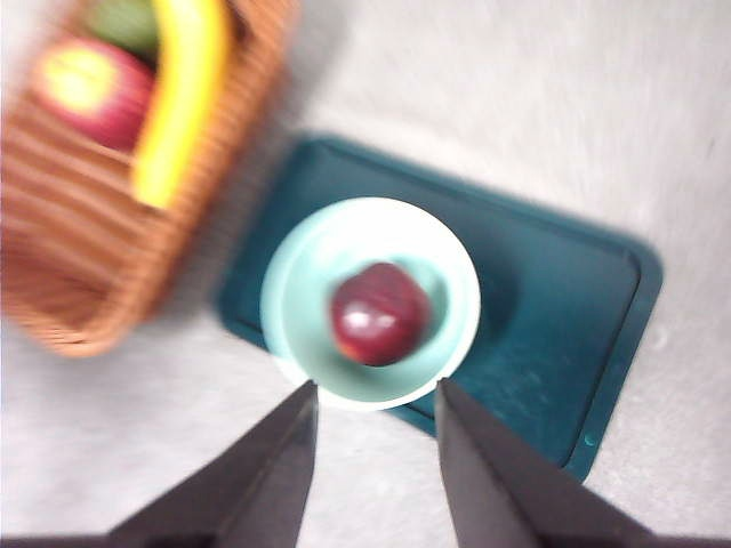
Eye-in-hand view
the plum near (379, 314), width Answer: 5.9cm
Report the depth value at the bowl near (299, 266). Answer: 31.7cm
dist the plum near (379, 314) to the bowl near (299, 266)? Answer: 6.4cm
